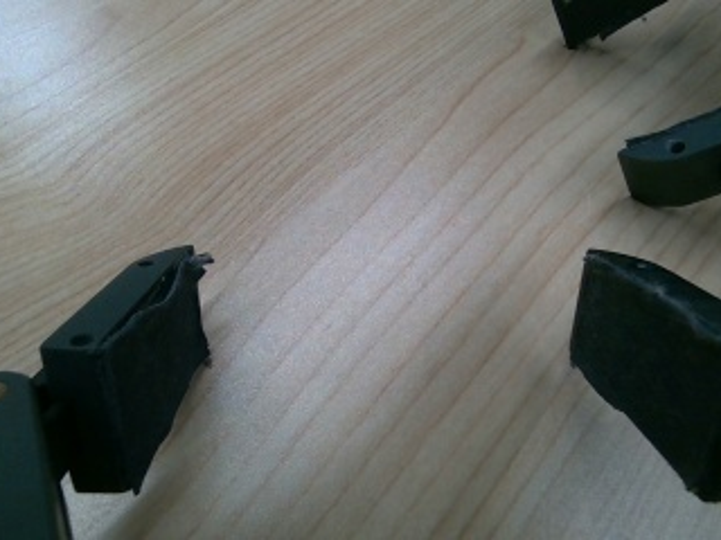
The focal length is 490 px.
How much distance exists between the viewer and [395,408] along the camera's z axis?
10.0cm

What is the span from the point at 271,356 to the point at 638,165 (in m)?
0.099

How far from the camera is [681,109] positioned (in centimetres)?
15.6

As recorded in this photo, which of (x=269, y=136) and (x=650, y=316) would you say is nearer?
(x=650, y=316)

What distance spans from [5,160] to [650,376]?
144 mm

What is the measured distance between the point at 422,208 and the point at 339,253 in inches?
1.01

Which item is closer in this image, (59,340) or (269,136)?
(59,340)

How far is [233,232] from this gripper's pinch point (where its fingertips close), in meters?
0.038

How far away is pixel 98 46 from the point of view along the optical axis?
0.456ft

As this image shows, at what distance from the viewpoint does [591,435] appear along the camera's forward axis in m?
0.103

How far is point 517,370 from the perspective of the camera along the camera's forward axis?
4.22 inches

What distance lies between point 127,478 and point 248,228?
0.210 feet

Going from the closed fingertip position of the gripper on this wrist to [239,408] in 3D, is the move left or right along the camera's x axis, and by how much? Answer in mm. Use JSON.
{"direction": "left", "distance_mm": 28}

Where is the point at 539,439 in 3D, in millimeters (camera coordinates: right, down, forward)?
(36, 35, 101)

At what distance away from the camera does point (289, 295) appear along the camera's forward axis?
0.357ft

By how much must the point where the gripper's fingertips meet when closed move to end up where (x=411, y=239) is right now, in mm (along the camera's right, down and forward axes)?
(8, -15, 6)

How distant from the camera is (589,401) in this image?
0.106 meters

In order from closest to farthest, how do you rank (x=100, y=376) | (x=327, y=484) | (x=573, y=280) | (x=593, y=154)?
(x=100, y=376)
(x=327, y=484)
(x=573, y=280)
(x=593, y=154)

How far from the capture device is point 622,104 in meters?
0.153

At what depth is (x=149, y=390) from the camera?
7.1cm

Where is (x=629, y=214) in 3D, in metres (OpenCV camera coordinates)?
(0.071, -0.015, 0.132)

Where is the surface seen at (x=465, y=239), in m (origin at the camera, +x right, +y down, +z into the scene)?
(0.026, -0.008, 0.122)

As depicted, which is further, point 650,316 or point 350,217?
point 350,217

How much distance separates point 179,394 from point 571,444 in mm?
77

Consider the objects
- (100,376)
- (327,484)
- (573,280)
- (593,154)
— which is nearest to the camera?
(100,376)

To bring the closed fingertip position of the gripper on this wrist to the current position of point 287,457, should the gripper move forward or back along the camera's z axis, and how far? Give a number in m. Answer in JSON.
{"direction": "back", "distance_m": 0.021}
